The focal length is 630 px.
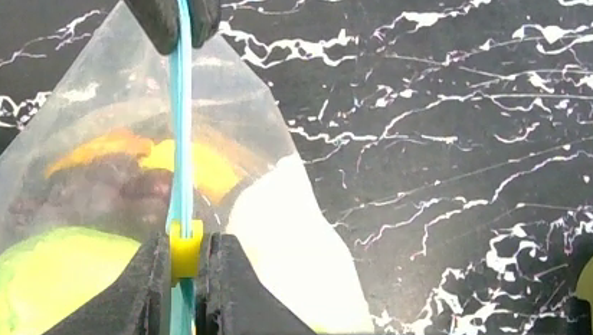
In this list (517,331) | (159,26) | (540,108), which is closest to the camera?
(159,26)

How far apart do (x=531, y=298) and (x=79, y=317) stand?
1.327 ft

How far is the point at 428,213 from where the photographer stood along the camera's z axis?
0.44 meters

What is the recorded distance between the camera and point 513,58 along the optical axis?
0.50 metres

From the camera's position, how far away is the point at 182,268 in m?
0.13

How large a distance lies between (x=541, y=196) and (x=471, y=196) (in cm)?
5.5

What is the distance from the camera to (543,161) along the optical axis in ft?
1.57

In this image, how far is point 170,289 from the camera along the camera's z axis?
128mm

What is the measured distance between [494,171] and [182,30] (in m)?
0.37

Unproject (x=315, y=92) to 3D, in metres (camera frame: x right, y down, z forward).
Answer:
(0.012, -0.053, 0.451)

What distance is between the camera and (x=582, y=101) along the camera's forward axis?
1.662ft

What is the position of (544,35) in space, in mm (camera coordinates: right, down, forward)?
(195, -105, 520)

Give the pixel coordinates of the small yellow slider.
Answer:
(186, 249)

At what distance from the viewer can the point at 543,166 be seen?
0.48 metres

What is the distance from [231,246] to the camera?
0.421ft

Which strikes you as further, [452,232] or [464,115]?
[464,115]

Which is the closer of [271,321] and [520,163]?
[271,321]

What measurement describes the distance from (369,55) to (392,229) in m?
0.13
